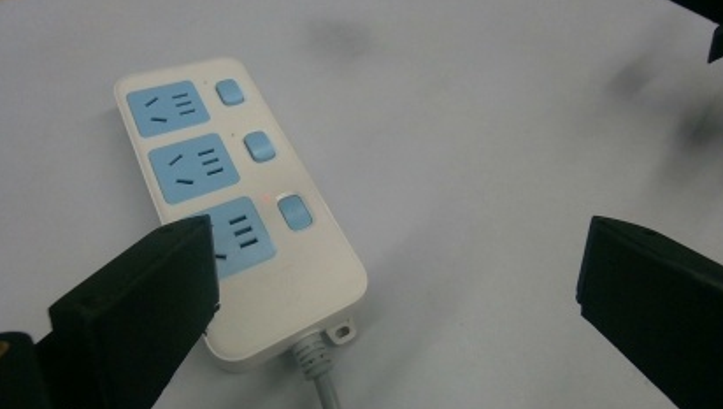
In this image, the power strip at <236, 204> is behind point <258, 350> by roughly one inch.
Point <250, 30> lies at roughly eleven inches from the camera.
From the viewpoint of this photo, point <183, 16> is eleven inches away.
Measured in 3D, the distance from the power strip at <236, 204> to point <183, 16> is seven inches.
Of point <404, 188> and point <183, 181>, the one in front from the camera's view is point <183, 181>.
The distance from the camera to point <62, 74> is nine inches.
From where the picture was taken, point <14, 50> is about nine inches away.
